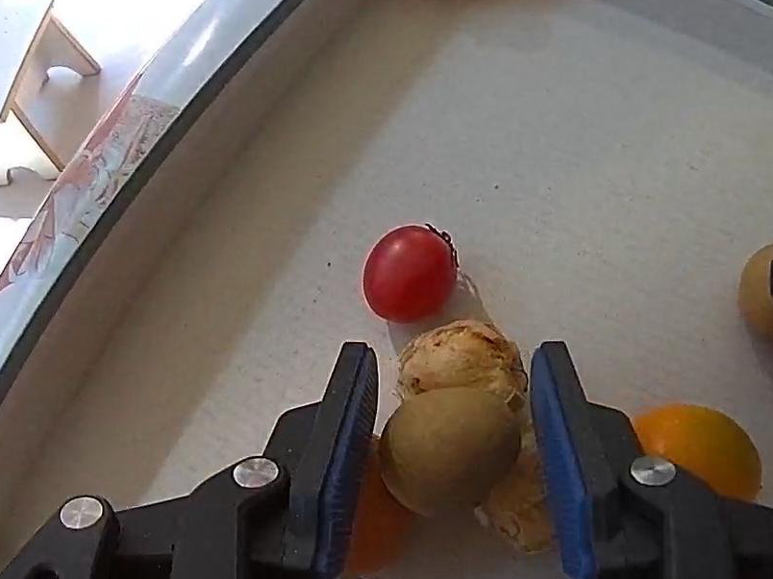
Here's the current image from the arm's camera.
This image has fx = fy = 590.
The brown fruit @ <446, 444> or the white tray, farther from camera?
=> It would be the white tray.
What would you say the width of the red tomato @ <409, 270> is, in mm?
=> Close to 23 mm.
